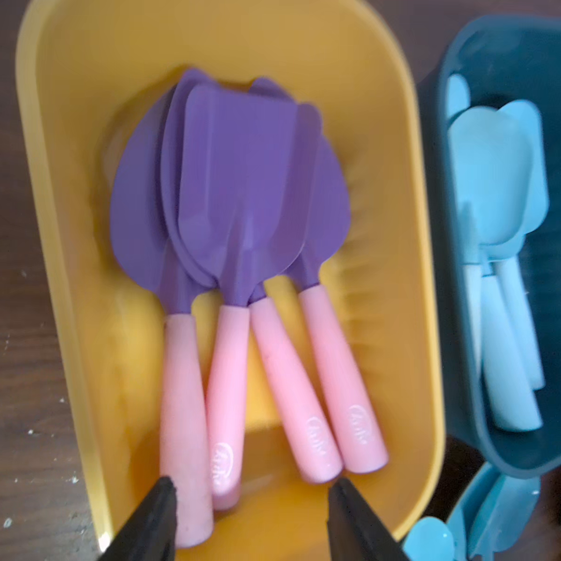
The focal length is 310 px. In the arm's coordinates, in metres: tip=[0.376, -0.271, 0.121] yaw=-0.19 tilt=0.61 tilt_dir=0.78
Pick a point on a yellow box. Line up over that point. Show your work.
Yellow box: pixel (63, 194)
Spot straight below the gripper: (199, 404)
Offset right in the image ≈ -0.056 m
Offset up in the image ≈ 0.086 m
Image right, in the arm's axes = (cos(yaw), sin(yaw)) = (cos(-0.19), sin(-0.19)) = (0.982, -0.189)
Image up, in the arm's axes = (-sin(yaw), cos(yaw)) = (0.189, 0.982)
Move = offset right × image right + offset up × image up = -0.056 × (0.982, -0.189) + 0.086 × (0.189, 0.982) = (-0.039, 0.095) m
New position = tip + move = (0.376, -0.271) + (-0.039, 0.095) = (0.337, -0.176) m
Distance to move = √((-0.039)² + 0.095²) = 0.103 m
Lined up before the move (within 0.02 m)? 0.103 ≥ 0.02, so no
